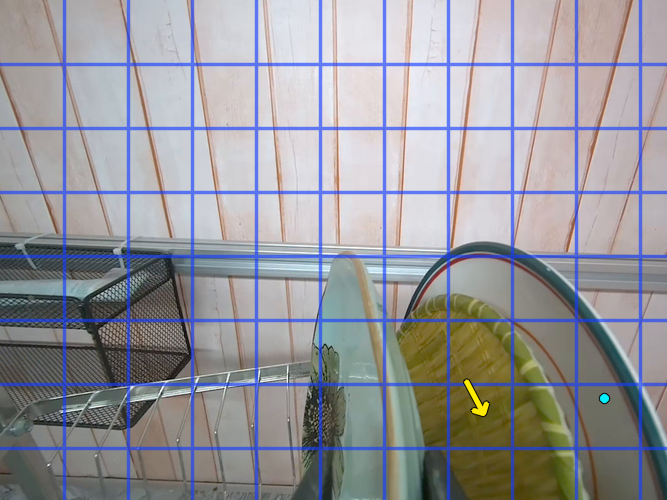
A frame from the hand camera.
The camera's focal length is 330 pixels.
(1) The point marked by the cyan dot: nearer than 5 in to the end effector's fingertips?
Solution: Yes.
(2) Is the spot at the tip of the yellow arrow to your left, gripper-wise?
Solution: No.
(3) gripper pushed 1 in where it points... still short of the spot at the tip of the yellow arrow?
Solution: Yes.
